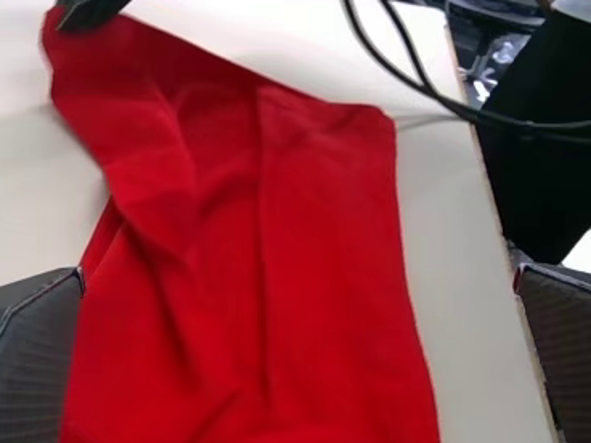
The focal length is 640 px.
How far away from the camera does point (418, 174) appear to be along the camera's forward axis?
15.32 inches

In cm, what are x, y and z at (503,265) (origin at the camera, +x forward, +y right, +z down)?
(33.0, 10.3, 2.2)

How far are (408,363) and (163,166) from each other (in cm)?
14.9

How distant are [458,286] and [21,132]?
239mm

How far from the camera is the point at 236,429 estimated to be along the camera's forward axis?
0.199m

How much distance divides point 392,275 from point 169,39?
0.215 m

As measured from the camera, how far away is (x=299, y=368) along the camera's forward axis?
228 mm

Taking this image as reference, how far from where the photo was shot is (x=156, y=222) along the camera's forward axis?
0.269 m

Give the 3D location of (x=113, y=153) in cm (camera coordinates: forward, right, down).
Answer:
(31.9, -9.4, -3.5)

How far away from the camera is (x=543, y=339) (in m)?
0.097

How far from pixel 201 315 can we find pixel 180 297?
0.011m

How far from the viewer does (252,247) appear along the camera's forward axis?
280 mm

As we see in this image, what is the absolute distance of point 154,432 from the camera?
7.50 inches

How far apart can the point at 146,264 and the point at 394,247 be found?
4.76 inches

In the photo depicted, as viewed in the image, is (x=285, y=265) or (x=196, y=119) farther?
(x=196, y=119)

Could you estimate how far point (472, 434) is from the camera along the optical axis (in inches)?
9.18

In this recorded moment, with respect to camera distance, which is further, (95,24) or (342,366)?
(95,24)

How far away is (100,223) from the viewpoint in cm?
27.2

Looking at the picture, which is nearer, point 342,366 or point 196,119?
point 342,366

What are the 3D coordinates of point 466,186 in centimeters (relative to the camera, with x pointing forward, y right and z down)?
(39.2, 10.1, -2.1)

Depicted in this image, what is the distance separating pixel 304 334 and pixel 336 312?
2.1cm
